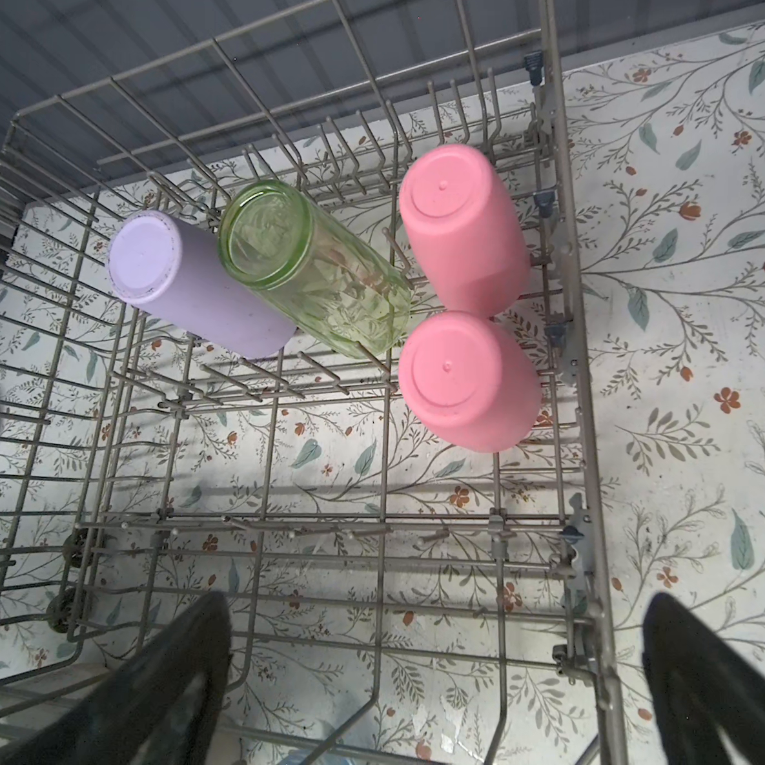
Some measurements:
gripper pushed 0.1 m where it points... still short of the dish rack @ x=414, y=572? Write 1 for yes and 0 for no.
1
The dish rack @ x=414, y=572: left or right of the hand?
left
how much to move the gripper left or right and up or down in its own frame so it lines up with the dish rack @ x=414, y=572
left: 0.015 m, then down: 0.204 m
